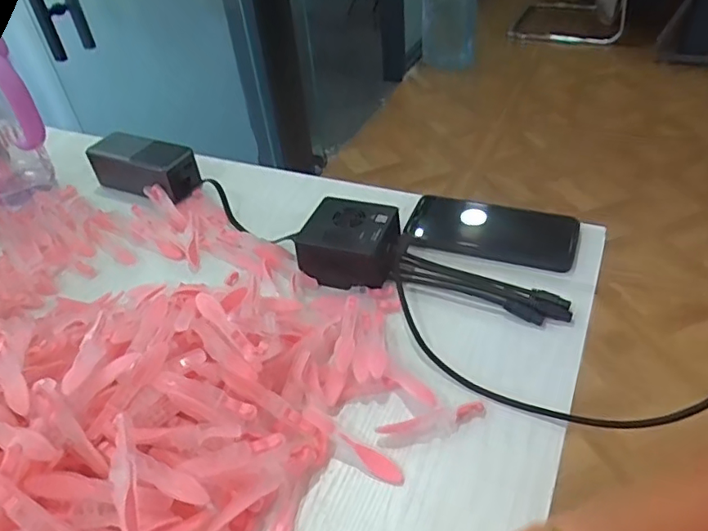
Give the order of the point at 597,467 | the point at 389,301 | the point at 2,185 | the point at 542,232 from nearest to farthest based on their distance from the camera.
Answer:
the point at 389,301 < the point at 542,232 < the point at 2,185 < the point at 597,467

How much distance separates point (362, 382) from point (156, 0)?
1.711 meters

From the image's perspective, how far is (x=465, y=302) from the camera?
475mm

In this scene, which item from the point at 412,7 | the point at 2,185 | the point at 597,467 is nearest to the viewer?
the point at 2,185

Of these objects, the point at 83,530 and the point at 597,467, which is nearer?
the point at 83,530

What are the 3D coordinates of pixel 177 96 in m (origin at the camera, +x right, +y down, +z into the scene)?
(-0.601, -0.576, 1.871)

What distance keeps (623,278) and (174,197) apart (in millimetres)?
1437

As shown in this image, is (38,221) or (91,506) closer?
(91,506)

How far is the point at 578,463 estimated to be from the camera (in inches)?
44.69

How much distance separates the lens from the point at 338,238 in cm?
47.7

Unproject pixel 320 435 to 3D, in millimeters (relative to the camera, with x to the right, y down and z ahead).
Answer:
(-23, 116, 374)

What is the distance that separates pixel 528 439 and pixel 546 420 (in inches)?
0.74

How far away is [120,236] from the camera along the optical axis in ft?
1.934

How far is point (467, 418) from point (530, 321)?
4.26 inches

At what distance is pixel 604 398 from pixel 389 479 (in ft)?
3.794

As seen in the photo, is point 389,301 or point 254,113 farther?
point 254,113

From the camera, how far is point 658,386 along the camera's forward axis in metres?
1.307

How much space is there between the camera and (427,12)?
2.034 meters

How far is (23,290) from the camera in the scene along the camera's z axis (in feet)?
1.710

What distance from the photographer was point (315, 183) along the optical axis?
642 millimetres

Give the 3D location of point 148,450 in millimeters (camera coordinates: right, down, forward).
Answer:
(-130, 117, 346)

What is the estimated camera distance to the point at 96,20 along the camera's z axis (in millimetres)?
1872

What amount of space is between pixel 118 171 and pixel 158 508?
0.438m
